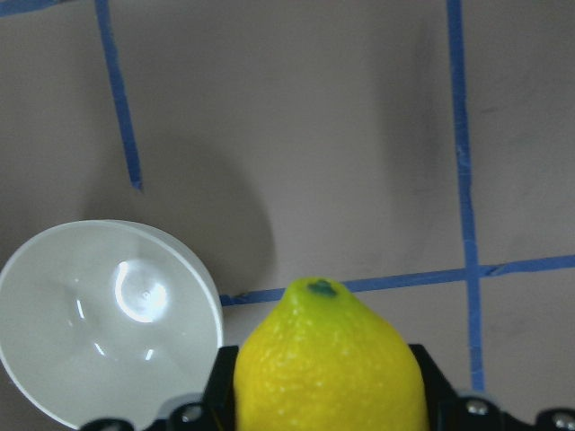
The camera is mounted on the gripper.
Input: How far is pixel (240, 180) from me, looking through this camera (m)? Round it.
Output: 0.32 m.
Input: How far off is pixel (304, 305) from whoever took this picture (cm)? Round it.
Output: 13 cm.
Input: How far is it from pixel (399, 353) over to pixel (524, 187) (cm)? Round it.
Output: 24 cm.
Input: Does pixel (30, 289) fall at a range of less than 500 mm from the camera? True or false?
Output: True.
